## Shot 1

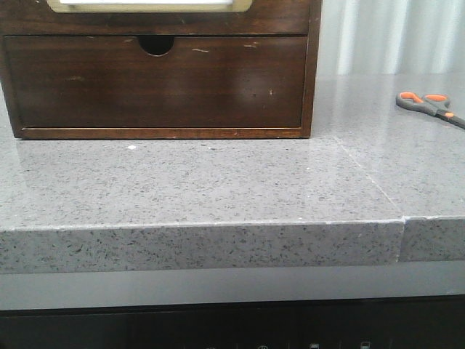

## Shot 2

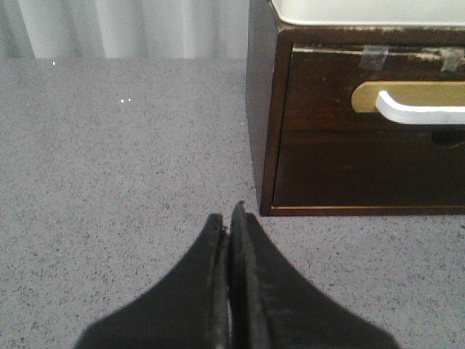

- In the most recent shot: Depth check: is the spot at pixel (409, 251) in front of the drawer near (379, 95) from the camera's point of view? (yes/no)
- No.
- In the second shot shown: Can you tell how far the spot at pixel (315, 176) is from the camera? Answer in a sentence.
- I'd estimate 14.0 inches.
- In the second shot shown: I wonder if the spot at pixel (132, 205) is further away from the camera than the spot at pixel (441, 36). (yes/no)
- Yes.
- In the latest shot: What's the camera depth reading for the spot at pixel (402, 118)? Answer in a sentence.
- That's 10.9 inches.
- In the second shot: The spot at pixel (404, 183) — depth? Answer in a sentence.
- The depth is 14.4 inches.
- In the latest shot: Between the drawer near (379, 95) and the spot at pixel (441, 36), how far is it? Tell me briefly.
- About 2.3 inches apart.
